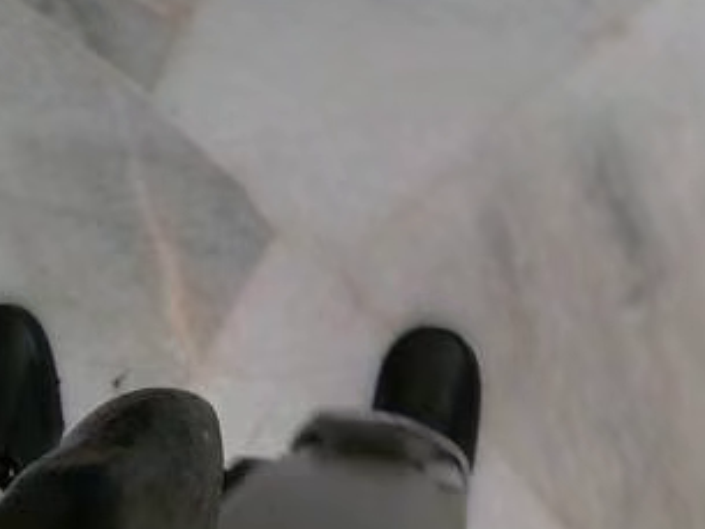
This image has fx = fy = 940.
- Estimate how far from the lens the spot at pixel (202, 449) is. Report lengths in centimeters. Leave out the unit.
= 9.8
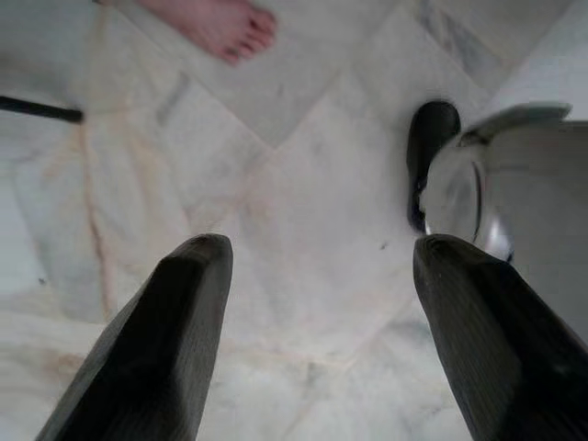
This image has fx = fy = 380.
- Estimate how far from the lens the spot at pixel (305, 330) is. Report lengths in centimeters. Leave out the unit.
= 66.1
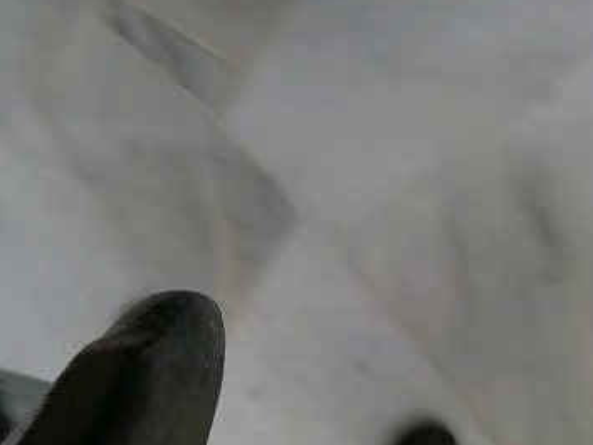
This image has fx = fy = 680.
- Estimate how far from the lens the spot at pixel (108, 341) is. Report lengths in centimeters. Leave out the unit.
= 8.1
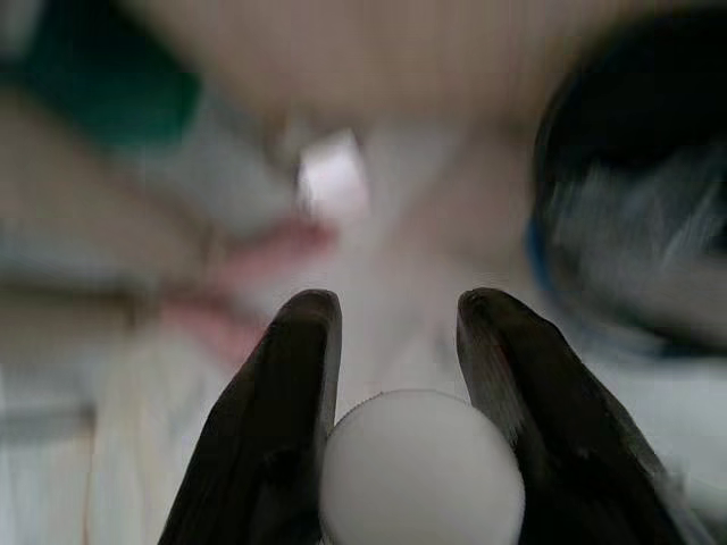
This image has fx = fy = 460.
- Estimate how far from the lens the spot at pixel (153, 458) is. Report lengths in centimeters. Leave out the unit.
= 76.8
